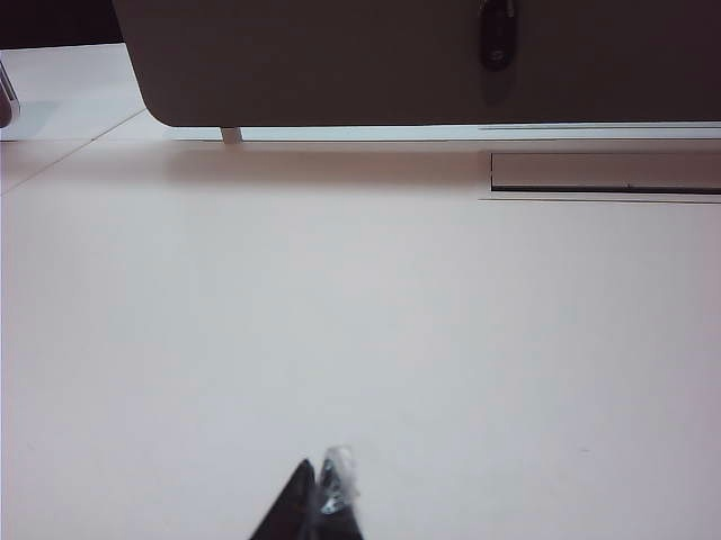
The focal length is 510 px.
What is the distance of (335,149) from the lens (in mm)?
606

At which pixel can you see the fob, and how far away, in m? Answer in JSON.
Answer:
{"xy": [497, 32], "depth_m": 0.506}

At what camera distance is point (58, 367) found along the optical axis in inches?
12.84

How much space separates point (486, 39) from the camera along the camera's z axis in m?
0.514

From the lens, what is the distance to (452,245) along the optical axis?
411mm

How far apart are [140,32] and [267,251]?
1.126 feet

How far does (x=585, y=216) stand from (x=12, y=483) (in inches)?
16.90

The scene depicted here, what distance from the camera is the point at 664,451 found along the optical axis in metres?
0.245

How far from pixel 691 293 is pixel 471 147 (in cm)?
29.8

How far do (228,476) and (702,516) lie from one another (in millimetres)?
213

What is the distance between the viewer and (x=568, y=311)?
335 millimetres

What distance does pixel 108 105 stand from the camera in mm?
839

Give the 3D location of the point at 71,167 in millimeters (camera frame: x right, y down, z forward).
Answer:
(-356, -122, 620)

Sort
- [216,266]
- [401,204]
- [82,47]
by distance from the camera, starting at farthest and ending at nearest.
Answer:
[82,47]
[401,204]
[216,266]

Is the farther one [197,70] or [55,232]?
[197,70]

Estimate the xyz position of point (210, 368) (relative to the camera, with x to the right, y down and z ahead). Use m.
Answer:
(-0.096, 0.062, 0.315)

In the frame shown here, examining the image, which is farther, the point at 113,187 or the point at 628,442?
the point at 113,187

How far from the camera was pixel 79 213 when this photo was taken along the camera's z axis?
1.682 feet
